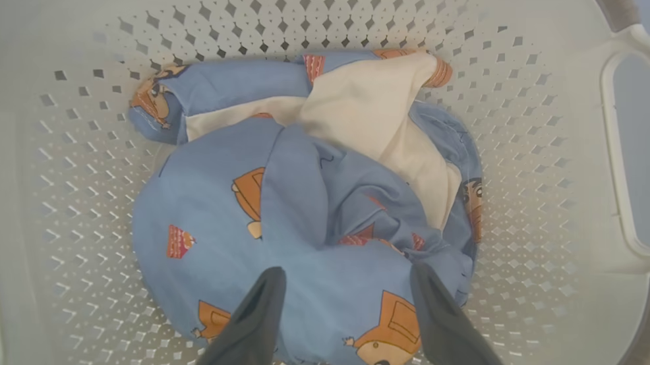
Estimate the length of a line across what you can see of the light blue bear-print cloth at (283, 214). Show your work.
Real size ≈ 22.4 cm
Endpoints: (132, 218), (465, 211)
Size in the image = √((465 - 132)² + (218 - 211)²) = 333 px
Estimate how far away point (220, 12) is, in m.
0.15
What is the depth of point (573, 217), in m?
0.18
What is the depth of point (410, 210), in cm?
20.6
